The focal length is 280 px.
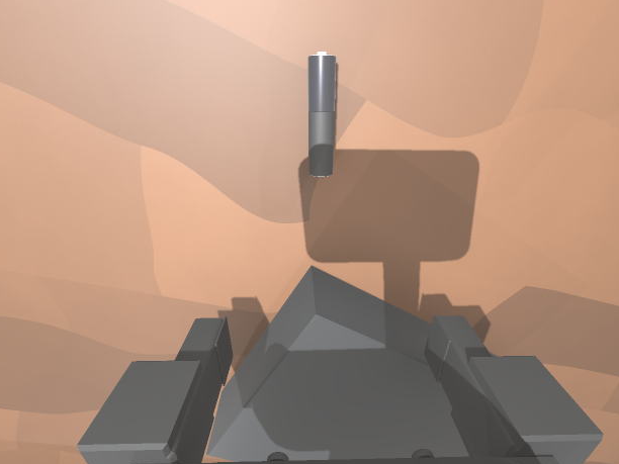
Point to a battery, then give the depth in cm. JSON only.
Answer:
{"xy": [321, 113], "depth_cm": 10.8}

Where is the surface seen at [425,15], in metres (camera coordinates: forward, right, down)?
(0.104, 0.043, -0.080)

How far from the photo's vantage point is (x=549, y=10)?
10.4 centimetres

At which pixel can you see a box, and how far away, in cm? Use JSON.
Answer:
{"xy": [335, 383], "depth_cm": 13.5}

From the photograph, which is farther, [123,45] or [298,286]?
[298,286]

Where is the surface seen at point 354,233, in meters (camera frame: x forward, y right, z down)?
(0.143, 0.023, 0.001)

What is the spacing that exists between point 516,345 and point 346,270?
0.441 feet

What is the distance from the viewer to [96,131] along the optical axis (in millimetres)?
117

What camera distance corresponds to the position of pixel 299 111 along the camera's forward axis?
0.12m

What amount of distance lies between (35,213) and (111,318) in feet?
0.22

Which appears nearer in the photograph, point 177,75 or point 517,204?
point 177,75

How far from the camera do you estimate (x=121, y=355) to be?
0.17m

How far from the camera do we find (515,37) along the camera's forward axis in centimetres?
10.8

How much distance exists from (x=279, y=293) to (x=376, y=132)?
0.10 metres

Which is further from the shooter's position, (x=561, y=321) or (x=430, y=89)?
(x=561, y=321)

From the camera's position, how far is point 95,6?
9.9 cm

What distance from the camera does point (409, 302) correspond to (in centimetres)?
16.5

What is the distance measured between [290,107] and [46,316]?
0.570ft

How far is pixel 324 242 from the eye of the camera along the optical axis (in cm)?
14.4
